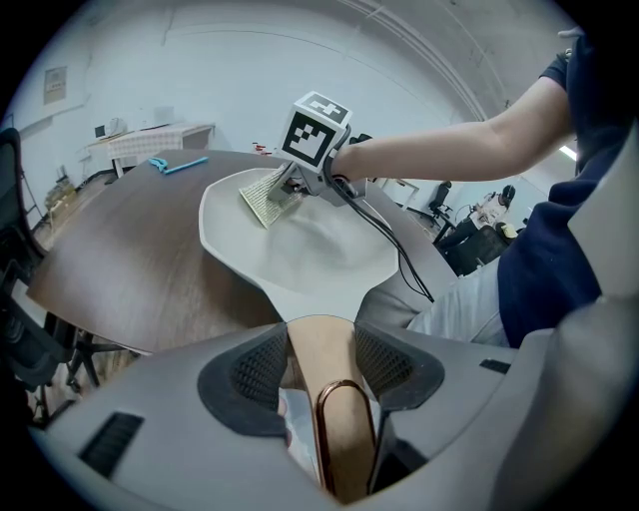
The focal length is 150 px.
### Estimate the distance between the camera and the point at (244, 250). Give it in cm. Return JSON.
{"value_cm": 22.3}

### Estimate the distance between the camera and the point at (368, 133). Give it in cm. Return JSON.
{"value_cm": 224.6}

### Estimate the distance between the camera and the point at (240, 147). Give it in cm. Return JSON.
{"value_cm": 194.4}

